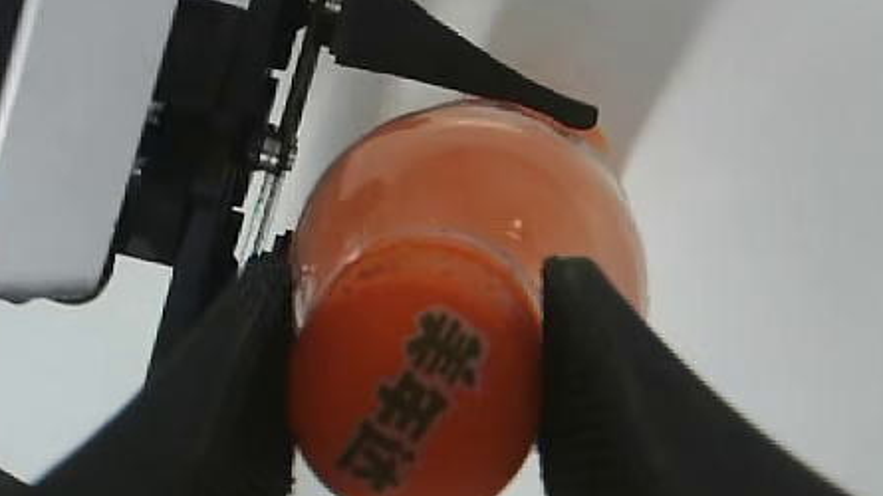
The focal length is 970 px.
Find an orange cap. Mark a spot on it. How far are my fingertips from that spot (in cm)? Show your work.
Where the fingertips would meet: pixel (421, 336), depth: about 12.1 cm
Orange cap: pixel (415, 372), depth: about 10.4 cm
Forward = object depth - fingertip depth = 10.4 - 12.1 = -1.7 cm
Right of the fingertips: about 0.0 cm
Down from the fingertips: about 0.0 cm
Straight-line distance = sqrt(forward^2 + right^2 + down^2) = sqrt((-1.7)^2 + 0.0^2 + 0.0^2) = 1.7 cm
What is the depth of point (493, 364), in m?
0.10
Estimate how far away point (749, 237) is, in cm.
32.2
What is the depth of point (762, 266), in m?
0.32
